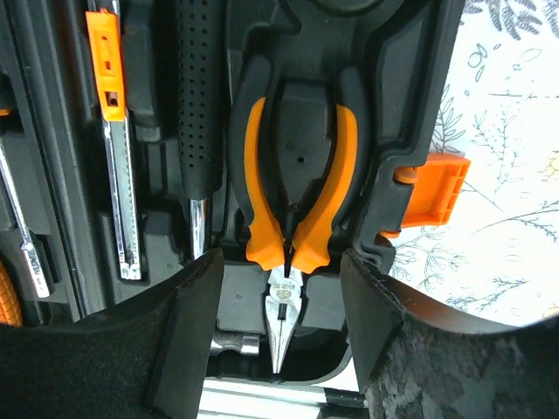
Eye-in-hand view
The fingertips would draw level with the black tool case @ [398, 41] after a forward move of 47 mm.
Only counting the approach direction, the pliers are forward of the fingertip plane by 26 mm.
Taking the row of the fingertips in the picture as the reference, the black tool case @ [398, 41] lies above it.
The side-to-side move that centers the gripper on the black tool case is 43 mm to the right.
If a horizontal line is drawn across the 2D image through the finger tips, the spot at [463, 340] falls below it.
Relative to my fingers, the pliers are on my right.
